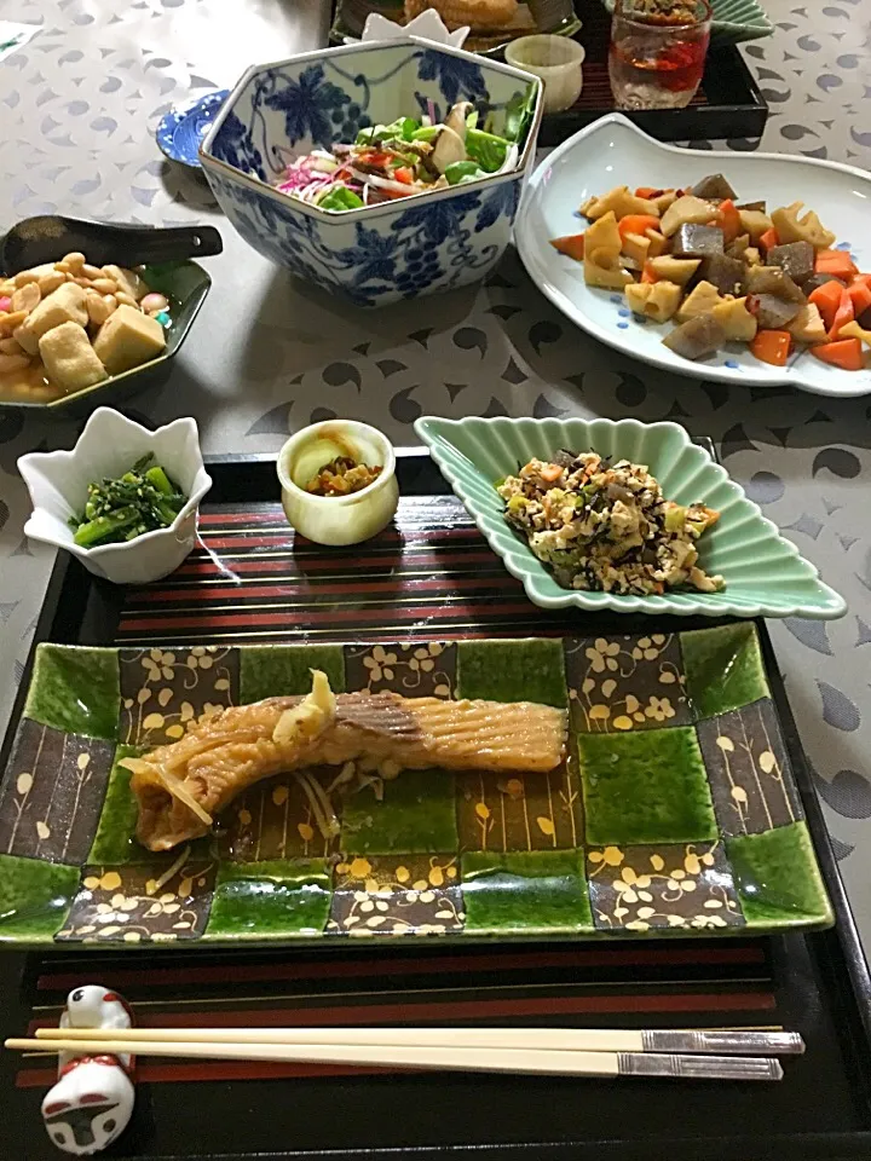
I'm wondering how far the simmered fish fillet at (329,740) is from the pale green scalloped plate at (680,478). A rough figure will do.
~20 cm

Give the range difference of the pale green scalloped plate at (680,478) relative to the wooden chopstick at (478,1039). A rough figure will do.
~14 cm

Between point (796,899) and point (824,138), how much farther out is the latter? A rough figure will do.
~36 cm

